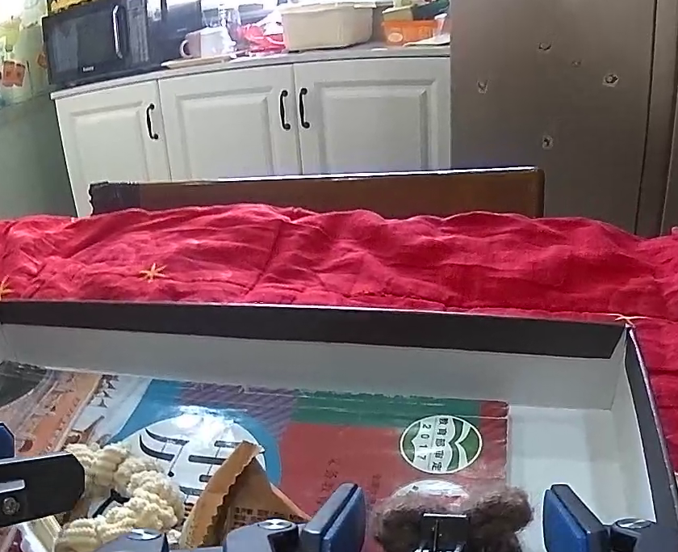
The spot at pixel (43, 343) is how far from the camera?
29.1 centimeters from the camera.
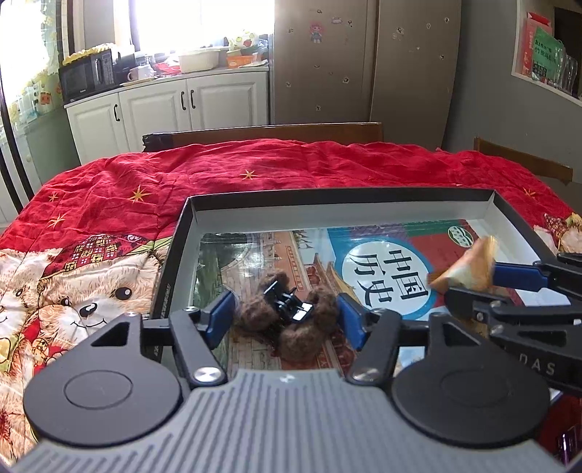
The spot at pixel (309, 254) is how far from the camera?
21.2 centimeters from the camera.
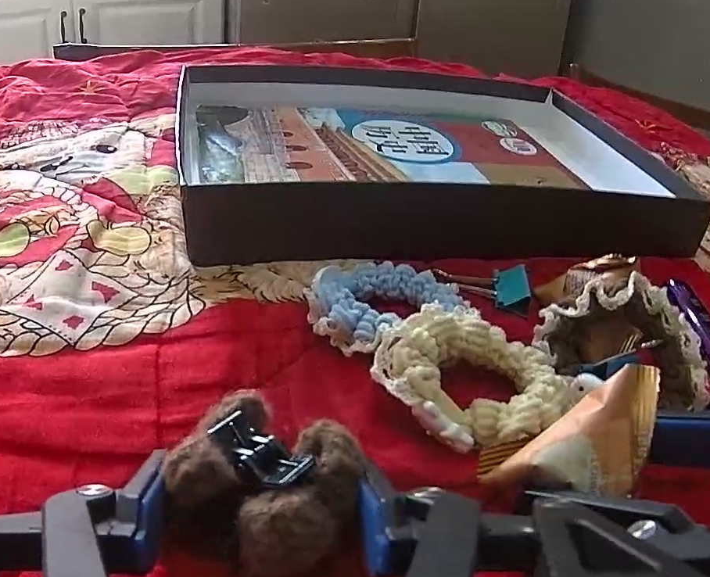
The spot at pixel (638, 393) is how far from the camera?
15.6 centimeters from the camera.
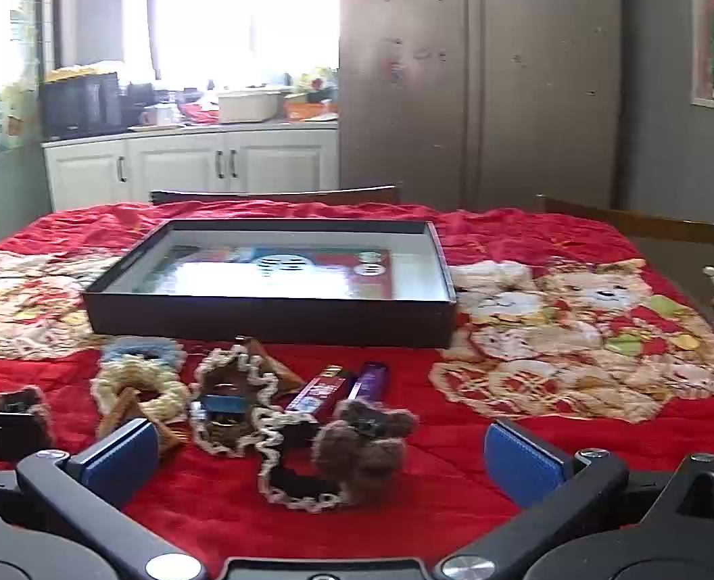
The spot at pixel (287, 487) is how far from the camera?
24.6 centimeters from the camera.
